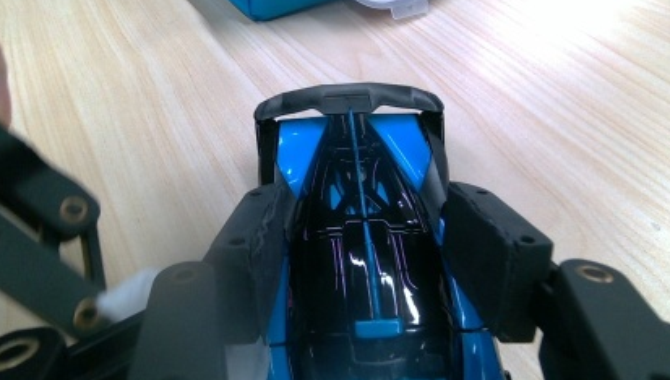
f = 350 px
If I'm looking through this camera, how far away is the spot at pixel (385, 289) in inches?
About 3.0 inches.

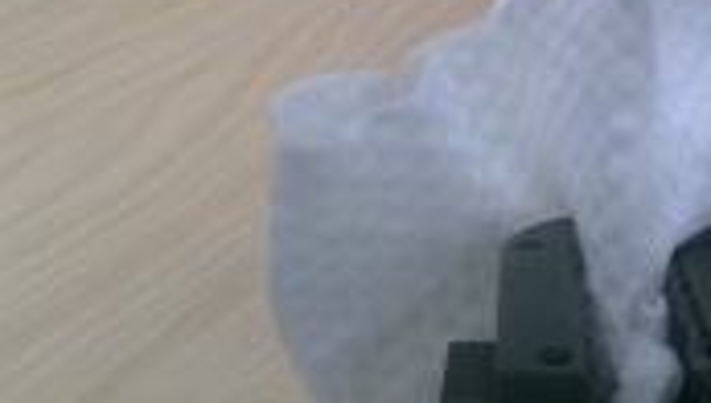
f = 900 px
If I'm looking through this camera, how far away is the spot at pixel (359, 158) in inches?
About 4.2 inches.

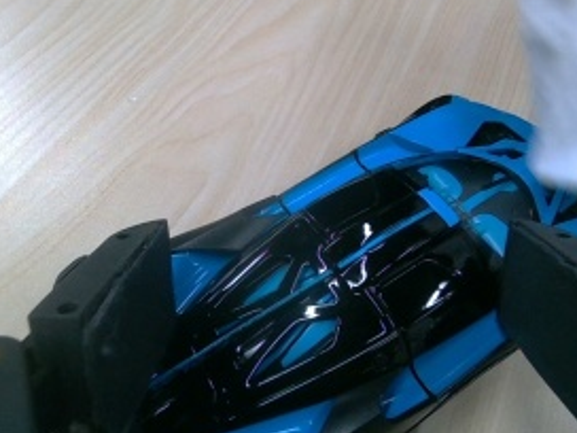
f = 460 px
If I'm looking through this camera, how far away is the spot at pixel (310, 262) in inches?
About 4.0 inches.

